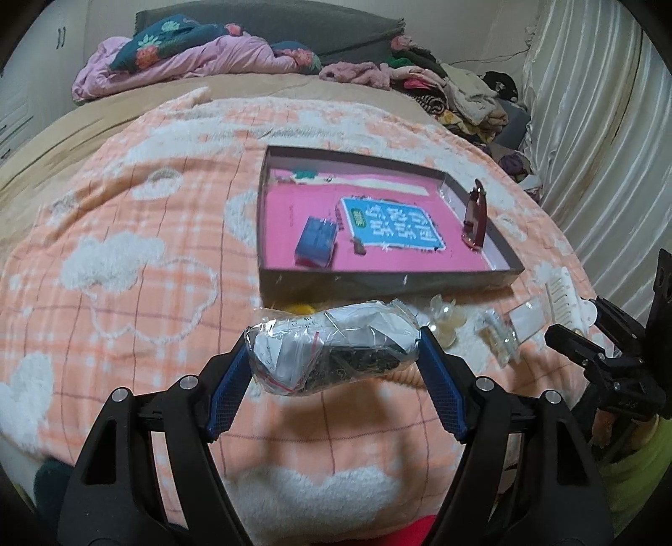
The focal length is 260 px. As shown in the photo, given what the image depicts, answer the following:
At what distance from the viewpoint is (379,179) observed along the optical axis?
1.240 ft

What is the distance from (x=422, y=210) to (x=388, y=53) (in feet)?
6.531

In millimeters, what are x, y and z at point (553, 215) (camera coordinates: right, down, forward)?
(1406, -334, 1199)

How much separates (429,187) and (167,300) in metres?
0.410

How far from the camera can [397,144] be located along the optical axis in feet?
1.797

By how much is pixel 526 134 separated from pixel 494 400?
220.7cm

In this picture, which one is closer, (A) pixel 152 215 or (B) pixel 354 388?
(B) pixel 354 388

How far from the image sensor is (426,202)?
0.376 m

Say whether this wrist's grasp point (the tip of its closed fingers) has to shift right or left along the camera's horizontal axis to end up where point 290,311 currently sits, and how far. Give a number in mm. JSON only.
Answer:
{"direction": "left", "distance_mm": 35}

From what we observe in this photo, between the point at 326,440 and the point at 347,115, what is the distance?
2.378 ft

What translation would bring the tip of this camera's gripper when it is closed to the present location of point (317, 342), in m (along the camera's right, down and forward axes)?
(-0.007, -0.006, -0.032)

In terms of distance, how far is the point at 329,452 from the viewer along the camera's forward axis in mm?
146

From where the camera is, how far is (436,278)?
0.220 m

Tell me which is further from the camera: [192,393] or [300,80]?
[300,80]

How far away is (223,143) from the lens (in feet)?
1.222

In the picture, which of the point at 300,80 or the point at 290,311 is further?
the point at 300,80

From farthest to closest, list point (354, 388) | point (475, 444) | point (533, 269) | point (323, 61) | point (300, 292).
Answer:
1. point (323, 61)
2. point (533, 269)
3. point (300, 292)
4. point (354, 388)
5. point (475, 444)

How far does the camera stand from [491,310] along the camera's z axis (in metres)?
0.235

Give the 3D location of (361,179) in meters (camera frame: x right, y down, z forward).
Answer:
(0.039, -0.130, 0.369)

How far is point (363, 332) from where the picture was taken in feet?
0.337

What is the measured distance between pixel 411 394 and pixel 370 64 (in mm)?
1761

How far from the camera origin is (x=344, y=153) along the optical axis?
13.88 inches

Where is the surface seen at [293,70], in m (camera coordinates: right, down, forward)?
(-0.237, -1.124, 1.149)

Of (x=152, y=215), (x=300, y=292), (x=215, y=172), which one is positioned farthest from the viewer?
(x=215, y=172)

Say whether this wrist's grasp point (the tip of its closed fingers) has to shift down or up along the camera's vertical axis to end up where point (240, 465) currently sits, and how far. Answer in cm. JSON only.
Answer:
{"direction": "down", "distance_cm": 9.7}

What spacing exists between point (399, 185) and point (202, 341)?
13.67 inches

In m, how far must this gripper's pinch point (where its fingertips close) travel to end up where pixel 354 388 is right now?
0.076
